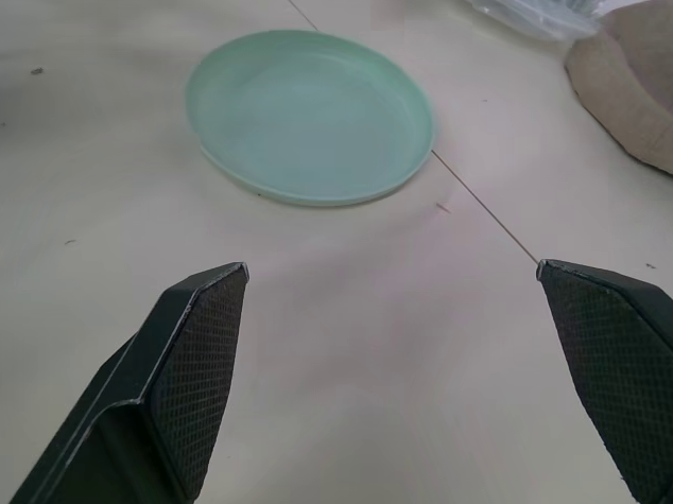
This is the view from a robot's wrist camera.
Work out how far the spot at [417, 89] is from the plate at [310, 115].
96 millimeters

